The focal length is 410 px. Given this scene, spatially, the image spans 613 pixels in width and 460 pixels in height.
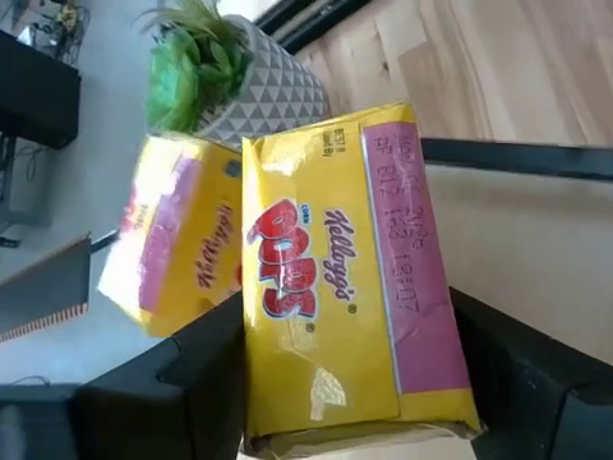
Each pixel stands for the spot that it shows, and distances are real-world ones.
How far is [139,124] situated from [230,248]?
97.74 inches

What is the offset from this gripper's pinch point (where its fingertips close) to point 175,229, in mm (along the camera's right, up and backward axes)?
(-56, 20, -30)

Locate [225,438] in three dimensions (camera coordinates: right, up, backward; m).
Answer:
(-0.015, -0.038, -0.075)

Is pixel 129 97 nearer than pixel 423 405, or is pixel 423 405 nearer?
pixel 423 405

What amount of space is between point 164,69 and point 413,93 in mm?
236

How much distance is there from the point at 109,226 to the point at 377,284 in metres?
2.57

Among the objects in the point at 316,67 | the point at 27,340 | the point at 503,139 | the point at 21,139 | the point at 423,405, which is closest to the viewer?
the point at 423,405

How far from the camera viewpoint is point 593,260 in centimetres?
16.5

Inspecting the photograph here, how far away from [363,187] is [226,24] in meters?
0.34

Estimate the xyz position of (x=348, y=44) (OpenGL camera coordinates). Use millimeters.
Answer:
(47, 209, -464)

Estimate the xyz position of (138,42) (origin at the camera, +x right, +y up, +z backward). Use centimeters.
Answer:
(-104.3, 116.3, -258.5)

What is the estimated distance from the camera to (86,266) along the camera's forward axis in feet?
8.11

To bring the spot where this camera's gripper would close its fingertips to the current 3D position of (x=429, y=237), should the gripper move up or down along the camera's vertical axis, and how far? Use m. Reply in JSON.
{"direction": "up", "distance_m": 0.019}

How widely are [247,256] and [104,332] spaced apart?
2.45 meters

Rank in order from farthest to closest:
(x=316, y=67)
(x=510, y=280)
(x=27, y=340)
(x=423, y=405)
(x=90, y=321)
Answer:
(x=27, y=340) → (x=90, y=321) → (x=316, y=67) → (x=510, y=280) → (x=423, y=405)

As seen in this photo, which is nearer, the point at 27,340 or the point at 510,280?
the point at 510,280

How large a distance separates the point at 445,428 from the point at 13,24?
4.34m

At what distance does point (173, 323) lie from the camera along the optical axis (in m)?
0.14

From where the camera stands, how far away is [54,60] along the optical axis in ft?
9.44

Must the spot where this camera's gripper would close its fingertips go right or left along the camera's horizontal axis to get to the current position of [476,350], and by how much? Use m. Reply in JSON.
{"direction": "right", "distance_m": 0.021}

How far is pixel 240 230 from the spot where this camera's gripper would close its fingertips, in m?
0.06

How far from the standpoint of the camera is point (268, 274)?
8.5cm

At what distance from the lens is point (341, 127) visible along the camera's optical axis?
94 mm

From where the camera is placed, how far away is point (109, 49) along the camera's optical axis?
2.84m

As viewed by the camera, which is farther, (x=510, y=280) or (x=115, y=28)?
(x=115, y=28)

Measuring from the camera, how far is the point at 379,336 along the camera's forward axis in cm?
7.6

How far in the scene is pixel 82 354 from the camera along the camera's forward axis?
2319mm
